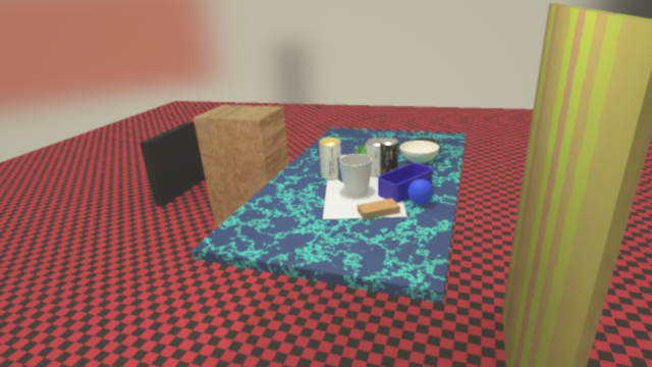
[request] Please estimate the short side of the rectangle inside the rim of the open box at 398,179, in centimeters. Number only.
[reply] 7.0
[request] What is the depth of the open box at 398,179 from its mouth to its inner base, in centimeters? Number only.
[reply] 5.1
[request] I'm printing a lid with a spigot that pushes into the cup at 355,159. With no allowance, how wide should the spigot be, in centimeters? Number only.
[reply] 8.8
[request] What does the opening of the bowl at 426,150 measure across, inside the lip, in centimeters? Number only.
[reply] 12.1
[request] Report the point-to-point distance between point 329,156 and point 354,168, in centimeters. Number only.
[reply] 15.7
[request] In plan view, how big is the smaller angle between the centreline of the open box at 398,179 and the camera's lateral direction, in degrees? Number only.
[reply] 37
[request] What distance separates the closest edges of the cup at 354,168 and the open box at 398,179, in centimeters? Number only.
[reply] 2.2
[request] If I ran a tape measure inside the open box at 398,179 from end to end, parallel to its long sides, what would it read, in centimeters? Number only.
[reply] 15.2
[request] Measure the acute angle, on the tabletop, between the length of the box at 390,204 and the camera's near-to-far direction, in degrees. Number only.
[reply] 77
